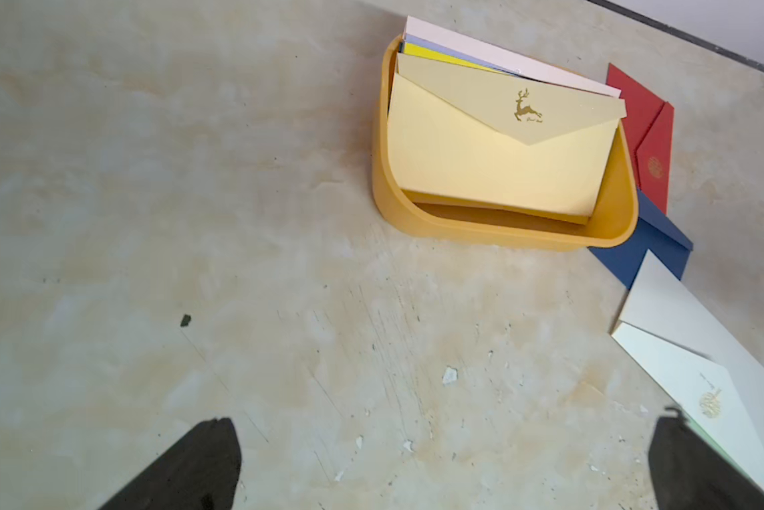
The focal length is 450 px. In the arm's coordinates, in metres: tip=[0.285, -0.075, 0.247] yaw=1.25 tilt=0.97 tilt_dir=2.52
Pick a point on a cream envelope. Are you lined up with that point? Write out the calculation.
Cream envelope: pixel (492, 137)
Where the gripper would land if lowered vertically: (286, 427)
Gap right in the picture ≈ 0.127 m
Gap up in the picture ≈ 0.200 m
Picture right, in the arm's axes = (cos(yaw), sin(yaw)) = (cos(1.25), sin(1.25)) = (0.315, 0.949)
Picture up, in the arm's axes = (-sin(yaw), cos(yaw)) = (-0.949, 0.315)
Move = gap right · picture right + gap up · picture up = 0.127 · (0.315, 0.949) + 0.200 · (-0.949, 0.315) = (-0.150, 0.184) m
New position = tip + move = (0.285, -0.075) + (-0.150, 0.184) = (0.135, 0.109) m
Length of the move = √((-0.150)² + 0.184²) = 0.237 m
Lined up (within 0.02 m)? 0.237 ≥ 0.02, so no
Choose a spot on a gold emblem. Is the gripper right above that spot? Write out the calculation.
Gold emblem: pixel (524, 110)
Where the gripper would land if lowered vertically: (286, 427)
Gap right in the picture ≈ 0.147 m
Gap up in the picture ≈ 0.220 m
Picture right, in the arm's axes = (cos(yaw), sin(yaw)) = (cos(1.25), sin(1.25)) = (0.315, 0.949)
Picture up, in the arm's axes = (-sin(yaw), cos(yaw)) = (-0.949, 0.315)
Move = gap right · picture right + gap up · picture up = 0.147 · (0.315, 0.949) + 0.220 · (-0.949, 0.315) = (-0.162, 0.209) m
New position = tip + move = (0.285, -0.075) + (-0.162, 0.209) = (0.123, 0.134) m
Length of the move = √((-0.162)² + 0.209²) = 0.264 m
Lined up (within 0.02 m)? 0.264 ≥ 0.02, so no
